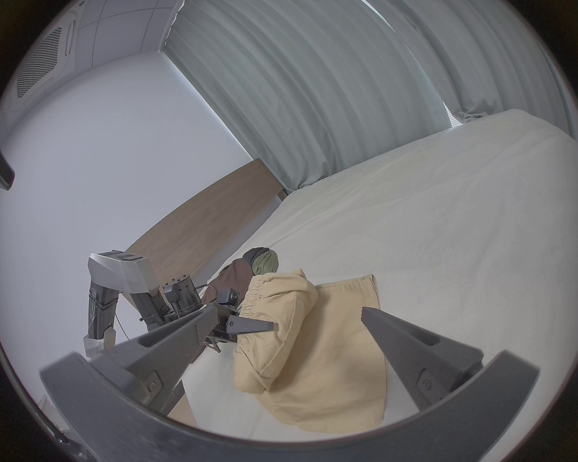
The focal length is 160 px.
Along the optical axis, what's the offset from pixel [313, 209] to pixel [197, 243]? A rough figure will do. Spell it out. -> Fourteen centimetres
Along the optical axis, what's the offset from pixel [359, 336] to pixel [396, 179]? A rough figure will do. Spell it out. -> Thirty-one centimetres
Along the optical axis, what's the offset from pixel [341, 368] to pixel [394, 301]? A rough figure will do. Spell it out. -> Three centimetres
